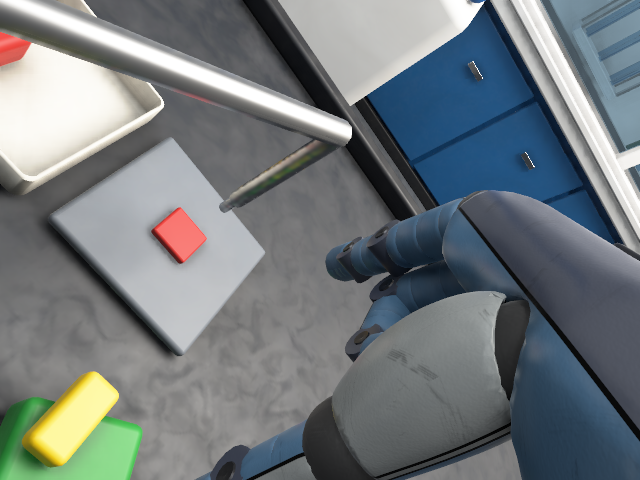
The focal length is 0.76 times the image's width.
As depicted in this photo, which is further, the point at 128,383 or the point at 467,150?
the point at 467,150

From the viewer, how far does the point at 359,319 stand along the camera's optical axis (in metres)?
0.688

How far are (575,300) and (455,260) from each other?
0.112 ft

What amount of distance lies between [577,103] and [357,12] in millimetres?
1146

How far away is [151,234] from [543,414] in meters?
0.450

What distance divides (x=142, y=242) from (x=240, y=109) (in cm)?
23.0

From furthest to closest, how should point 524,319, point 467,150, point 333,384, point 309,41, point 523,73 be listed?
point 467,150
point 523,73
point 309,41
point 333,384
point 524,319

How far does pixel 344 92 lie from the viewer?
6.305 ft

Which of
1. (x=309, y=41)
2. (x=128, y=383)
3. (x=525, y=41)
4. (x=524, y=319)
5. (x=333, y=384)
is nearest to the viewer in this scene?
(x=524, y=319)

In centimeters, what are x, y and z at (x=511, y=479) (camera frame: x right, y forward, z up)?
(33.2, 84.6, -41.6)

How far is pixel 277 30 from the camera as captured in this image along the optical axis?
0.741 m

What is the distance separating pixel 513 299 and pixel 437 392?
2.2 cm

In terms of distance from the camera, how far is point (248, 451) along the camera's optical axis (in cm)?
10.6

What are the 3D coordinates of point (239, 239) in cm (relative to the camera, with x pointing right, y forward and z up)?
(-9.1, 55.1, 0.1)

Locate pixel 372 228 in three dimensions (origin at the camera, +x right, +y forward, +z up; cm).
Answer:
(8.5, 79.2, 1.9)

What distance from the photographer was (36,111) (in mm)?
443

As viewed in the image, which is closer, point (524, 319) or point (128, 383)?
point (524, 319)

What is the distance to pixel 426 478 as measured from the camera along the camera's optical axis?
2.222ft

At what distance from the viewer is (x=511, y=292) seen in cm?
8.3

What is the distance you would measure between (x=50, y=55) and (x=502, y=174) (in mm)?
2431

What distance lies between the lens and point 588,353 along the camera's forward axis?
0.204 ft

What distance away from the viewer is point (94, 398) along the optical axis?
0.336 meters

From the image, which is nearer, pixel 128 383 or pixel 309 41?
pixel 128 383
